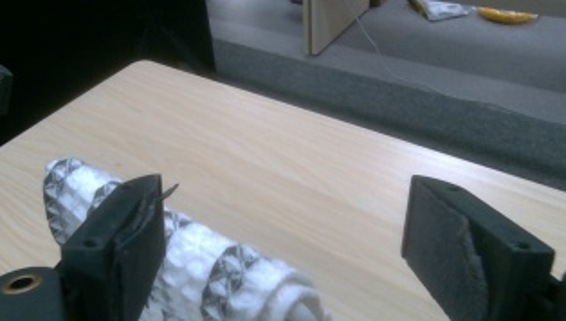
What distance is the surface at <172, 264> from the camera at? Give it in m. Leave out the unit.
0.150
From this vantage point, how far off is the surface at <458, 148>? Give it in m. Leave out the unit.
1.378
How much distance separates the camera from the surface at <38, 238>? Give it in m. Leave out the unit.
0.398
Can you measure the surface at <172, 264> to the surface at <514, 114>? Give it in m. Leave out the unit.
1.601
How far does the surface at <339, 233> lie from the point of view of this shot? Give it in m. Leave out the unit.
0.385
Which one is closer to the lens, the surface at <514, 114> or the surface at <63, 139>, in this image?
surface at <63, 139>
